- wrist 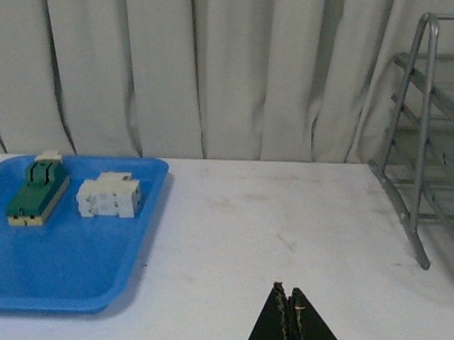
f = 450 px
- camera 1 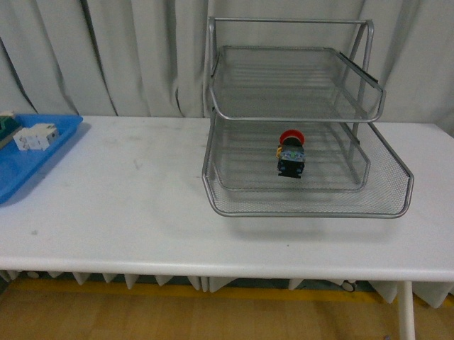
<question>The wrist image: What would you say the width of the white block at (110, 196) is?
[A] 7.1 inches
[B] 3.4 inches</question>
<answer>B</answer>
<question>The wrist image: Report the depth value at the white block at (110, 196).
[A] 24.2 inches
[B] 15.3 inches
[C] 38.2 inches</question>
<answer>A</answer>
